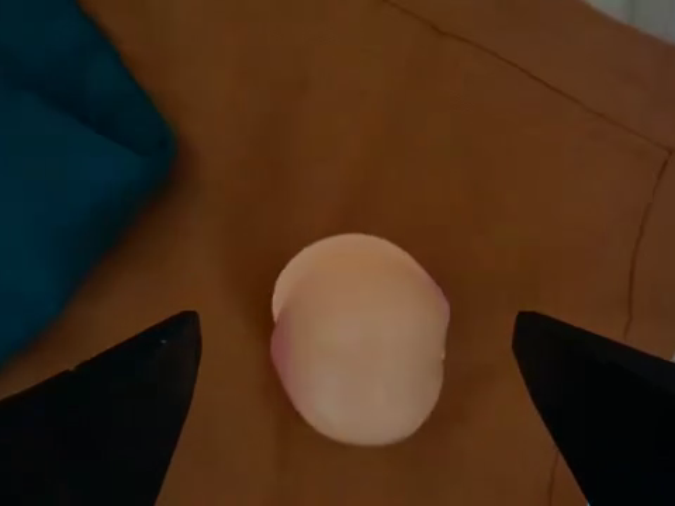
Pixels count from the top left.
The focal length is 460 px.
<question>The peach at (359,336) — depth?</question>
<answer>11.7 centimetres.</answer>
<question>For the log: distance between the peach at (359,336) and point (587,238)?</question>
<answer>9.8 centimetres.</answer>
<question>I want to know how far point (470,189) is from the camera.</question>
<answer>15.2 centimetres.</answer>
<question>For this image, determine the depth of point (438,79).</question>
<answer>14.3 centimetres.</answer>
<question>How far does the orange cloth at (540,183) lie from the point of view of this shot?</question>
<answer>15.6 centimetres.</answer>
